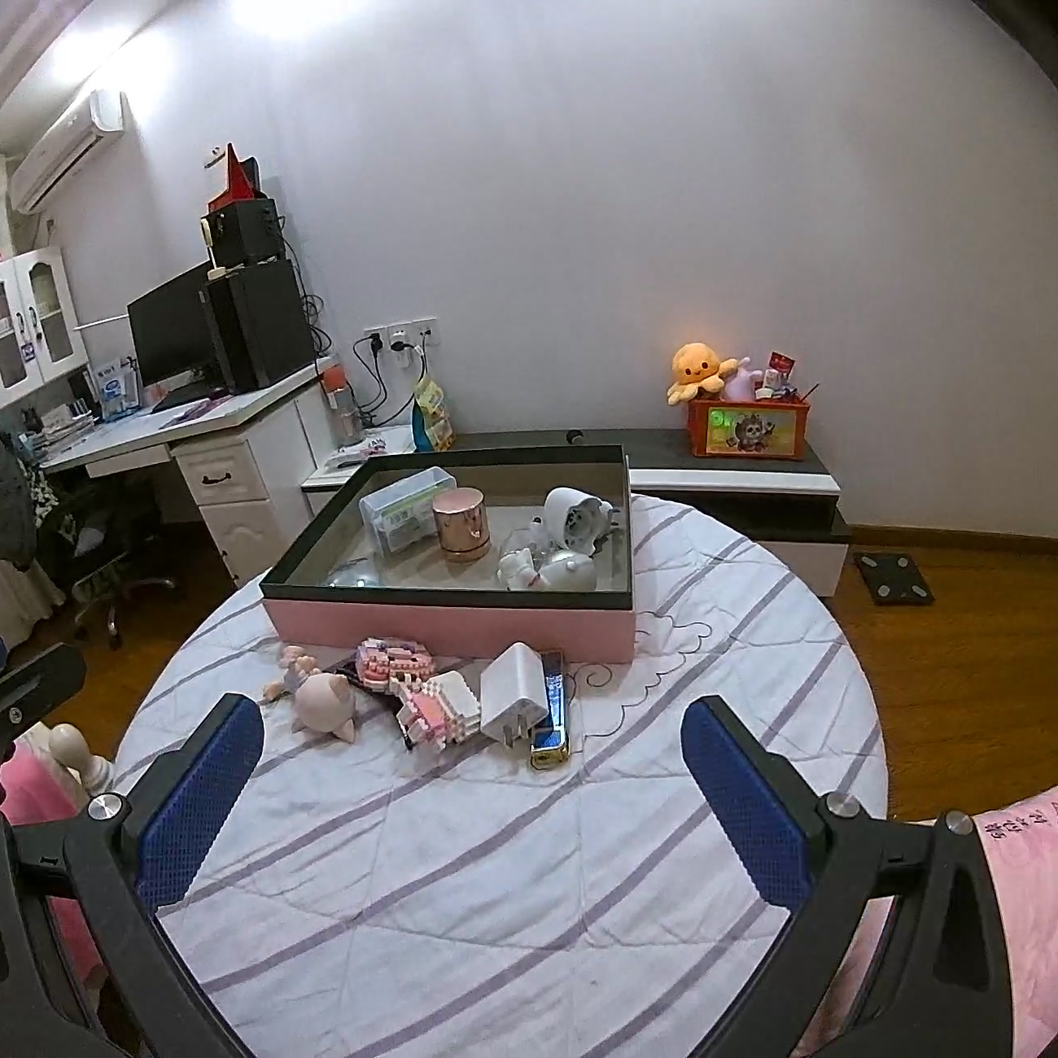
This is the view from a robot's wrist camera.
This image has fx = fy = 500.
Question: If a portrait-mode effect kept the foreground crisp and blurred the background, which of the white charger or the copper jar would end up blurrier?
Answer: The copper jar.

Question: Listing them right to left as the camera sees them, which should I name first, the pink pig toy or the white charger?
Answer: The white charger.

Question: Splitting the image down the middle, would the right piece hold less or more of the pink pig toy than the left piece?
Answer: Less.

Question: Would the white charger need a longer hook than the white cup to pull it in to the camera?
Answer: No.

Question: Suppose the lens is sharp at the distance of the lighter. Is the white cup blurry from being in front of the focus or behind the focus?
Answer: Behind the focus.

